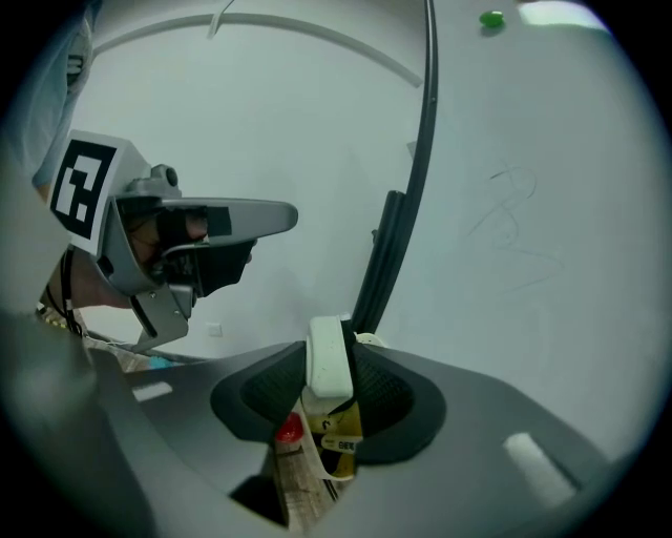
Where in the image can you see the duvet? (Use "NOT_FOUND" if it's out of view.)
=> NOT_FOUND
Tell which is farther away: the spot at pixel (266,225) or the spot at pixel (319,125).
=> spot at pixel (319,125)
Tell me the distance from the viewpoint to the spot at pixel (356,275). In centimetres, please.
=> 89.7
